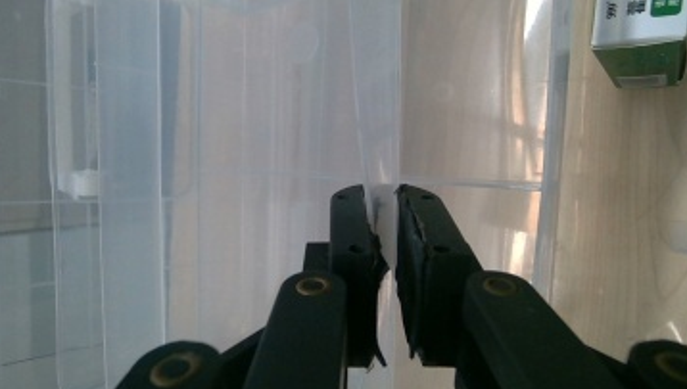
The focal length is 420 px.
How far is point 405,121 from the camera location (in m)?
0.305

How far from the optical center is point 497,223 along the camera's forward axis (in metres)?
0.268

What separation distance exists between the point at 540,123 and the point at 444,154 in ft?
0.209

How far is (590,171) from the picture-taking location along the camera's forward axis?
23.5 cm

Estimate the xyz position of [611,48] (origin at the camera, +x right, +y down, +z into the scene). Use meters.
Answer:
(0.095, -0.052, 0.148)

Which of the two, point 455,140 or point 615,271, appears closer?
point 615,271

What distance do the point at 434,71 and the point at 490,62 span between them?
38 mm

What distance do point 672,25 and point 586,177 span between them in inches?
4.48

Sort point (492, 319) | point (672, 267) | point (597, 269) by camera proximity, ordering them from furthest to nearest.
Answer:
1. point (597, 269)
2. point (672, 267)
3. point (492, 319)

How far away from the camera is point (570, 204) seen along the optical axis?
24.2cm

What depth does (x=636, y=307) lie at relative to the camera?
225mm

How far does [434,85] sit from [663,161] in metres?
0.139

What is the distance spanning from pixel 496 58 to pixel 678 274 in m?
0.156

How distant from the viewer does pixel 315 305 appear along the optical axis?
0.217ft

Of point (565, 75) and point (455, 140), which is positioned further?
point (455, 140)

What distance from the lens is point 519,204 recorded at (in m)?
0.260

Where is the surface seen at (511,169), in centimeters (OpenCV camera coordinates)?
(10.5, -1.6, 26.1)

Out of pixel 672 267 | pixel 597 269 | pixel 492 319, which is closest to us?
pixel 492 319

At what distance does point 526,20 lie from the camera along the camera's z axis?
0.250m

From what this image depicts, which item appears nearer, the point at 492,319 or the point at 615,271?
the point at 492,319

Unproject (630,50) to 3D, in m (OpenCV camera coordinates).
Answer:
(0.103, -0.052, 0.149)

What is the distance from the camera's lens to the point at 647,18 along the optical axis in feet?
0.458

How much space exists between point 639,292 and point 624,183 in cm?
6.0
